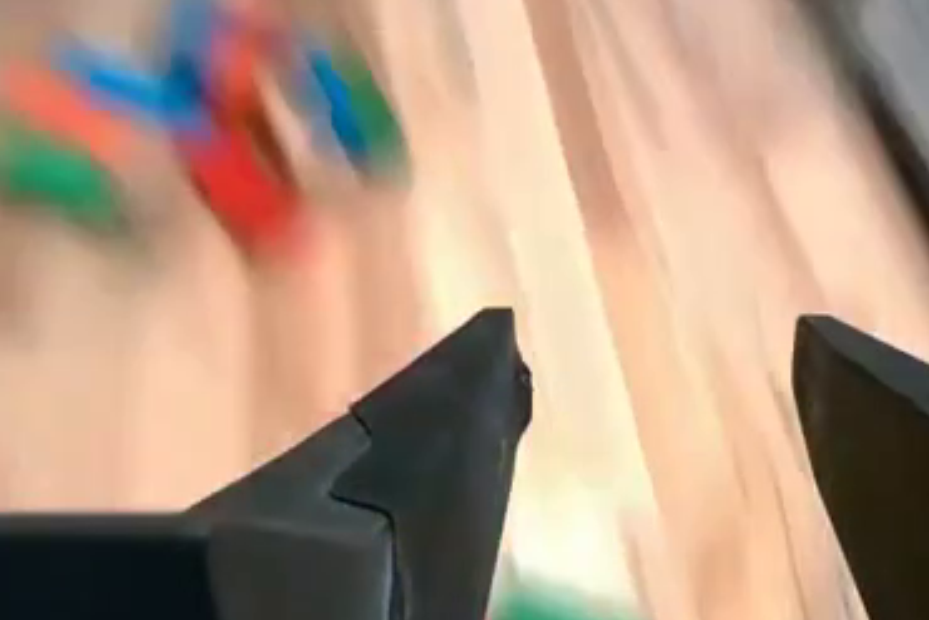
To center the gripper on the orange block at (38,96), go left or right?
left

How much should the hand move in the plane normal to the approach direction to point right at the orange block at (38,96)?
left 29.7 cm, down 3.9 cm

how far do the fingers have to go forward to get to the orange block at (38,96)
around 31.7 cm

